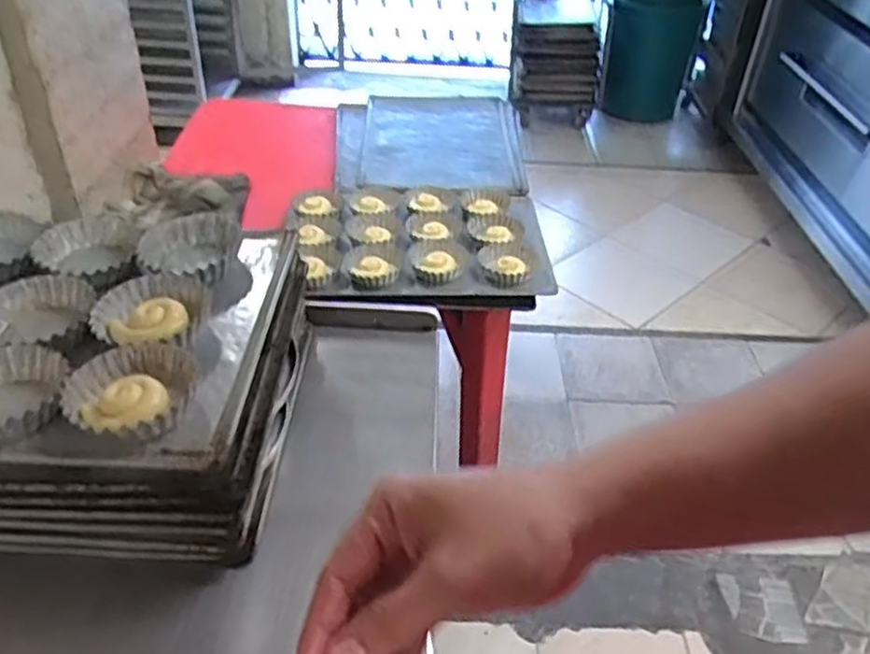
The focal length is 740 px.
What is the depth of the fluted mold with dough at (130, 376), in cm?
57.3
